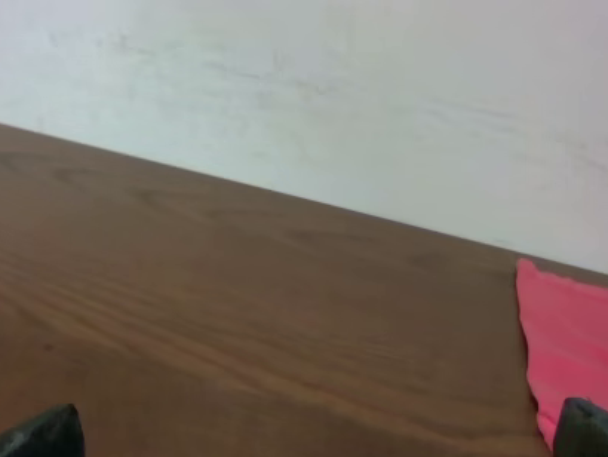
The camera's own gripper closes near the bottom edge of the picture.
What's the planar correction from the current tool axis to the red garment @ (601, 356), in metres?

0.245 metres right and 0.172 metres down.

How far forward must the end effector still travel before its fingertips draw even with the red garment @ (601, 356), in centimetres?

27.2 centimetres.

